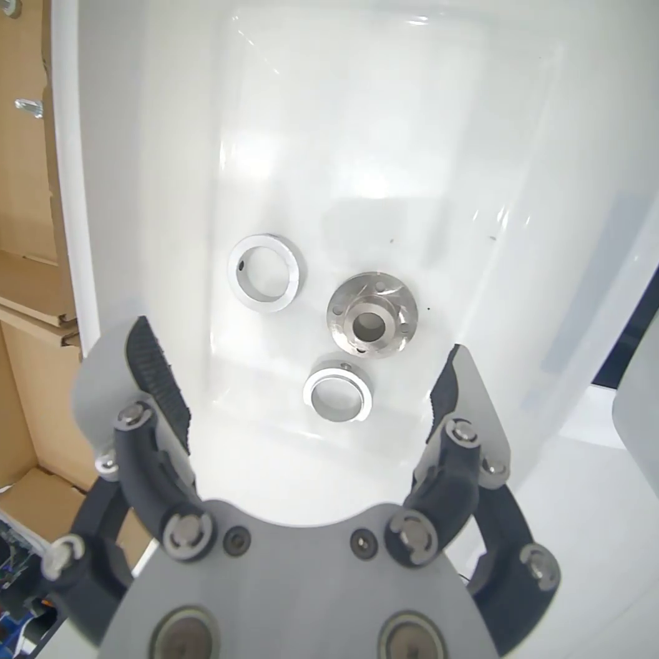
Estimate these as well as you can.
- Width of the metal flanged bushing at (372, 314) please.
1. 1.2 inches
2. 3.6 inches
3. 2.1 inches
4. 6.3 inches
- 3. 2.1 inches
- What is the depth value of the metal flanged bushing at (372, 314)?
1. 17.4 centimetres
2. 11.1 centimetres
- 1. 17.4 centimetres
